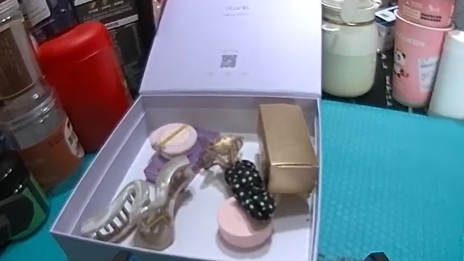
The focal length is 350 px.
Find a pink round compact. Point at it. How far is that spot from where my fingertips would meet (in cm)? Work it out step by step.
Where the fingertips would meet: at (254, 256), depth: about 12.9 cm
Pink round compact: at (237, 227), depth: about 29.8 cm
Ahead = object depth - fingertip depth = 29.8 - 12.9 = 16.9 cm
Right of the fingertips: about -1.3 cm
Down from the fingertips: about 2.2 cm
Distance = sqrt(ahead^2 + right^2 + down^2) = sqrt(16.9^2 + (-1.3)^2 + 2.2^2) = 17.1 cm
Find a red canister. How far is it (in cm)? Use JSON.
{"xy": [77, 61], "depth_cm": 35.5}
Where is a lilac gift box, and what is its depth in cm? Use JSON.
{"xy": [237, 41], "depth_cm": 42.0}
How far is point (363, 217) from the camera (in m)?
0.324
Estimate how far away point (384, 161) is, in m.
0.377
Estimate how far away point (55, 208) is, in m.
0.357
